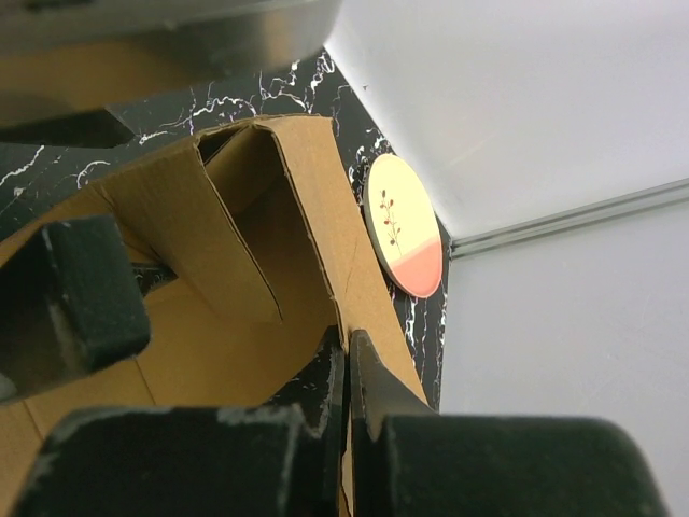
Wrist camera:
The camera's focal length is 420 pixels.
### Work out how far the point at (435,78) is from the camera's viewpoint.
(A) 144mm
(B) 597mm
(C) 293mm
B

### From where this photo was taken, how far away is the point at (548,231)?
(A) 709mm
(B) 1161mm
A

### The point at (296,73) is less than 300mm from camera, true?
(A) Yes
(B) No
B

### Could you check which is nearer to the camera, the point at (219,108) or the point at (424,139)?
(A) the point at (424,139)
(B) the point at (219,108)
B

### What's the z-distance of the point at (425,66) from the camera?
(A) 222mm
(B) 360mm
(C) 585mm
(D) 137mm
C

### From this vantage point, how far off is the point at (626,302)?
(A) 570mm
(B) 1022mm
A

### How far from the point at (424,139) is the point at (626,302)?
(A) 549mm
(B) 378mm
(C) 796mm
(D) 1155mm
B

